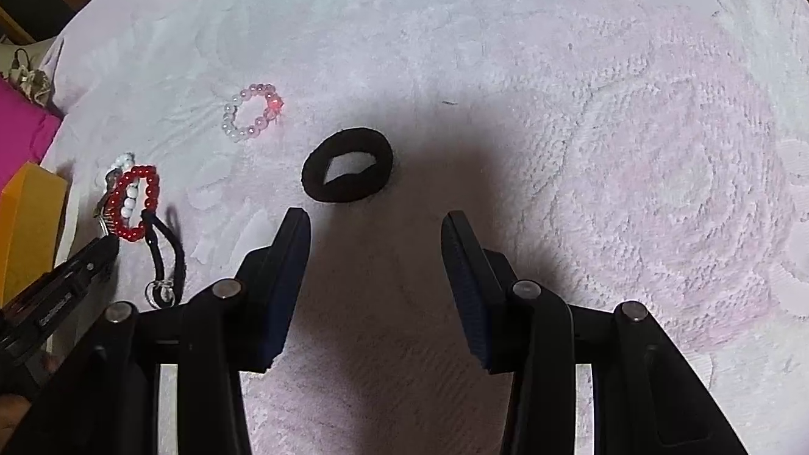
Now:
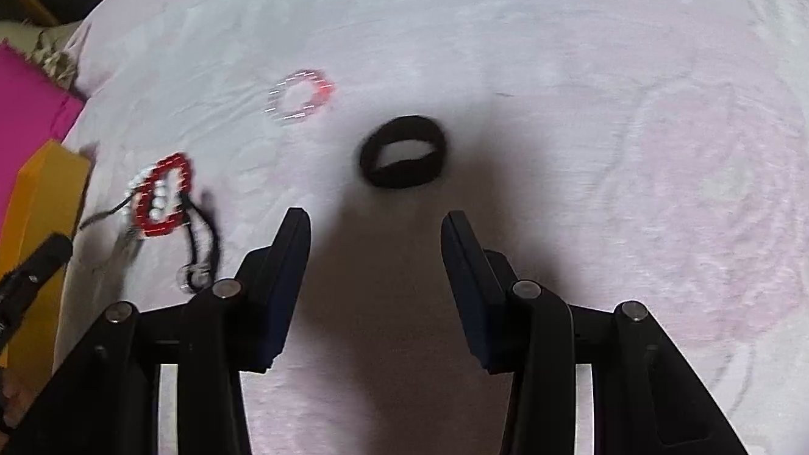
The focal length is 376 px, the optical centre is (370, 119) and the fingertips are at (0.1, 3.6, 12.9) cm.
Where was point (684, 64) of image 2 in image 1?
[640, 62]
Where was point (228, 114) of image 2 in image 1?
[190, 130]
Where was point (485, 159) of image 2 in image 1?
[430, 170]
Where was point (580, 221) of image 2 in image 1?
[522, 233]
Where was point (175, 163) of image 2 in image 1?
[145, 174]
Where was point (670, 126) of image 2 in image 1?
[623, 129]
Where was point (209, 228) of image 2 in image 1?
[173, 244]
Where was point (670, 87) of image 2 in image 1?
[623, 88]
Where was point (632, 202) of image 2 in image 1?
[579, 212]
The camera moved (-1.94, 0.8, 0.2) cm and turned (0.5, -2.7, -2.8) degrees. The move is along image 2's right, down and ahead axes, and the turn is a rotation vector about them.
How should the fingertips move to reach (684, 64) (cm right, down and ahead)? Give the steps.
In image 1: (640, 62)
Lens distortion: too large to triangulate
Depth ≈ 13.9 cm
Right of the camera ≈ 16.0 cm
Down from the camera ≈ -2.8 cm
From the fingertips = (right, down, depth) − fingertips = (16.0, -2.8, 13.9) − (0.1, 3.6, 12.9) = (15.9, -6.4, 1.0) cm
If I closed now, would that point be between the fingertips? no
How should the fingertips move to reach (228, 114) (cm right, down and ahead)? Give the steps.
In image 1: (190, 130)
Lens distortion: too large to triangulate
Depth ≈ 27.1 cm
Right of the camera ≈ -10.8 cm
Down from the camera ≈ -0.3 cm
From the fingertips = (right, down, depth) − fingertips = (-10.8, -0.3, 27.1) − (0.1, 3.6, 12.9) = (-10.9, -3.9, 14.2) cm
If I closed now, would that point be between the fingertips? no
